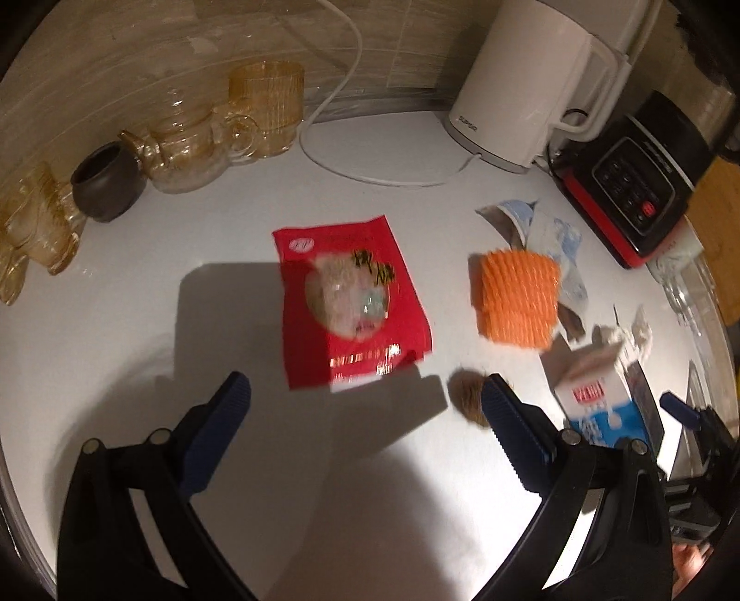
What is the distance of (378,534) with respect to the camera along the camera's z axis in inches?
4.81

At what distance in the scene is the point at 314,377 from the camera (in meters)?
0.16

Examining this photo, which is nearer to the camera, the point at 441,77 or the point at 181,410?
the point at 181,410

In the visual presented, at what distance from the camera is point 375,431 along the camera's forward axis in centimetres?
15.3

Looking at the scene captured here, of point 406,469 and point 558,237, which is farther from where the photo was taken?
point 558,237

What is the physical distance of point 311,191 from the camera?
0.23 m

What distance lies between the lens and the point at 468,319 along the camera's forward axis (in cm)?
20.1

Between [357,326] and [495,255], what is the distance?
0.12m

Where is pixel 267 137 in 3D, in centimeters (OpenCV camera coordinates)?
(-9.4, -15.8, 23.1)

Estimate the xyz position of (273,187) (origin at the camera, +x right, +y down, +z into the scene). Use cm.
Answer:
(-8.1, -10.2, 23.0)

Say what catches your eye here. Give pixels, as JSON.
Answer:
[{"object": "beige tiled wall", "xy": [116, 60]}]

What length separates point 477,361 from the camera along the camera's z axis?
18.6 centimetres

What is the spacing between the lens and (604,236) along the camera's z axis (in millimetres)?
318

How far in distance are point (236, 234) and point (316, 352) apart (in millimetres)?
113

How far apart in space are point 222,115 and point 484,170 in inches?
12.03

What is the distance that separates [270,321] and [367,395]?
0.07 m

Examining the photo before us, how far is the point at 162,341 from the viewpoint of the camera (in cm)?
15.1

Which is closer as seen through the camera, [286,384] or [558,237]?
[286,384]
